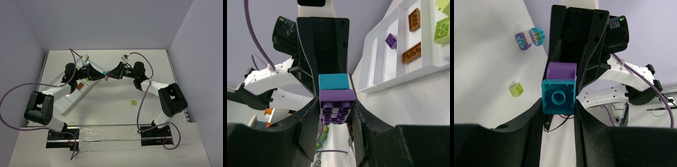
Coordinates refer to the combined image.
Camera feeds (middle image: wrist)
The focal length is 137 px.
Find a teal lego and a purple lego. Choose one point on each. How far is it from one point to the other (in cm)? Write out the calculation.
Teal lego: pixel (333, 82), depth ≈ 13.8 cm
Purple lego: pixel (391, 40), depth ≈ 45.3 cm
Difference in the image plane ≈ 22.4 cm
Depth difference = 45.3 − 13.8 = 31.5 cm
Distance = √(difference in the image plane² + depth difference²) = √(22.4² + 31.5²) = 38.7 cm
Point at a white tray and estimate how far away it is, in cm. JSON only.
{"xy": [380, 83], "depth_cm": 41.5}
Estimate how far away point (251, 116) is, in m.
2.811
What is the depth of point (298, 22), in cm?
18.3
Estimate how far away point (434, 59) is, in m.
0.303
